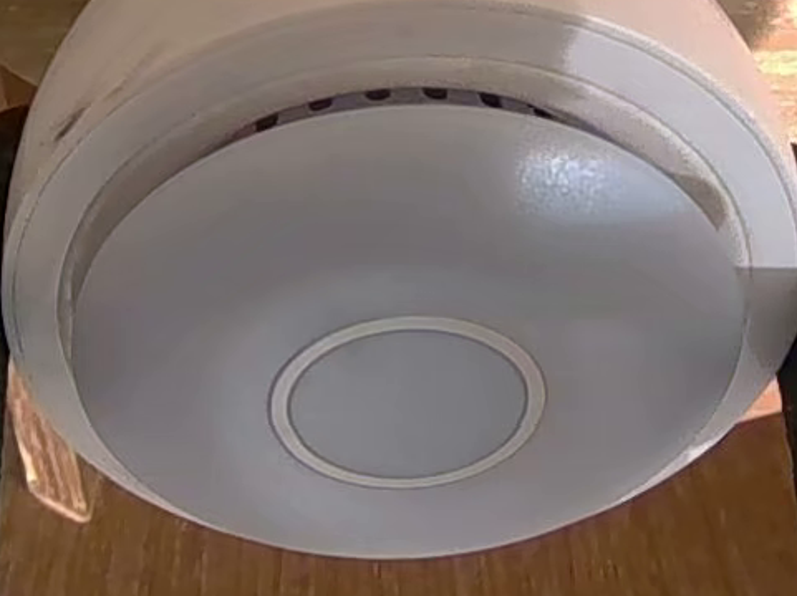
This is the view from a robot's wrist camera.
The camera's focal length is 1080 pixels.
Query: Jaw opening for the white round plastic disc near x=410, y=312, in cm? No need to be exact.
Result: 7 cm
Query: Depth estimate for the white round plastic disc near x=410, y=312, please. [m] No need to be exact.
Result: 0.10 m
